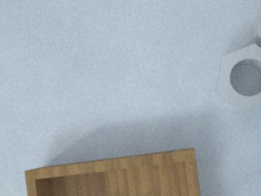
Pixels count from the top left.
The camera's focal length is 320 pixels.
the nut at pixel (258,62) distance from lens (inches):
8.2
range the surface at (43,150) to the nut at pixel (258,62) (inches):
6.7
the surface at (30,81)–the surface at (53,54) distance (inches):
1.1
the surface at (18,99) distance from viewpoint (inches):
10.2
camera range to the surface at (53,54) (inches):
10.1
